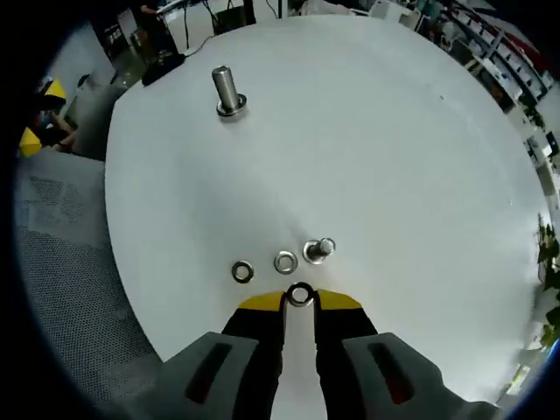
Prompt: Tell me if the spot at pixel (174,165) is beyond 40 cm from the camera. Return JSON.
Response: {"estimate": false}

Prompt: Along the viewing direction, how far away is the spot at pixel (407,210)? (in cm) No need to be exact. Return JSON.
Response: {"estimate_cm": 16}

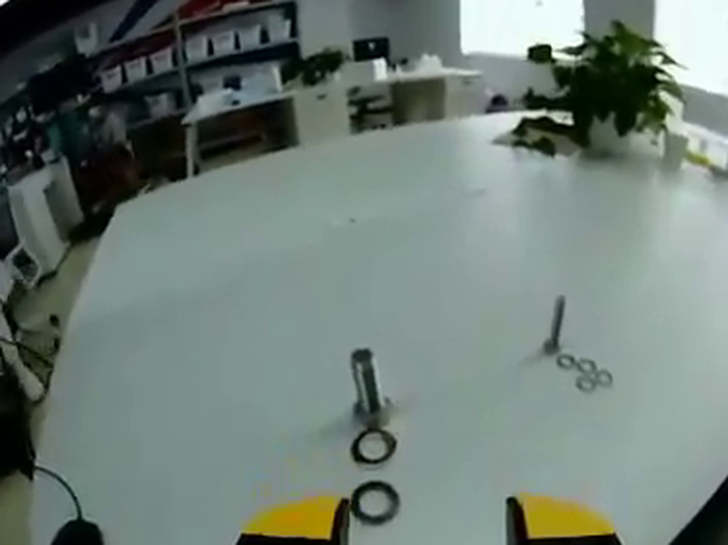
Prompt: Tell me if the spot at pixel (682,84) is beyond 100 cm from the camera. Return JSON.
Response: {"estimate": true}

Prompt: Along the viewing direction, how far away is the spot at pixel (659,311)? (in cm) No need to be exact. Return JSON.
Response: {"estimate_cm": 38}

